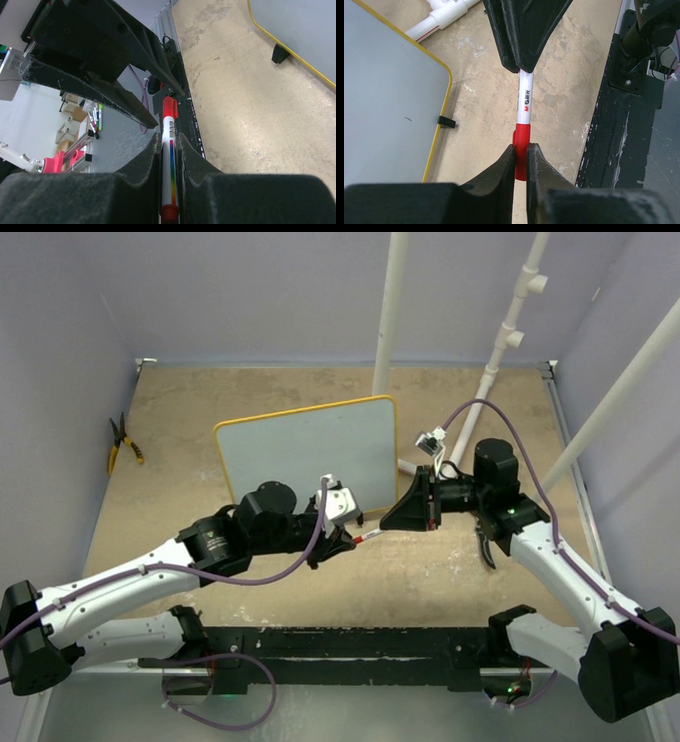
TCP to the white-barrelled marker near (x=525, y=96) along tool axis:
3 cm.
